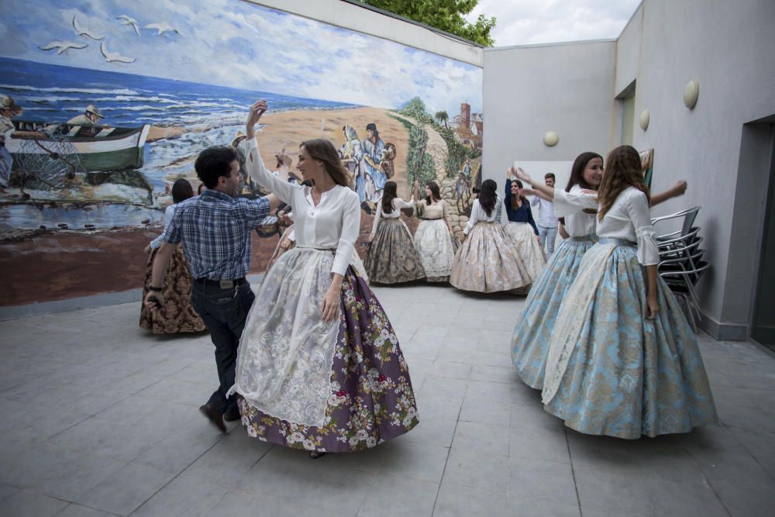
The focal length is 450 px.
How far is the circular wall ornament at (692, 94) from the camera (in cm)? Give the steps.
Endpoints: (695, 80), (689, 109)
Physical size ≈ 34.5 cm
Size in pixels = √((695 − 689)² + (109 − 80)²) = 30 px
Depth = focal length × physical size ÷ size in pixels = 450 × 34.5 ÷ 30 = 517.5 cm
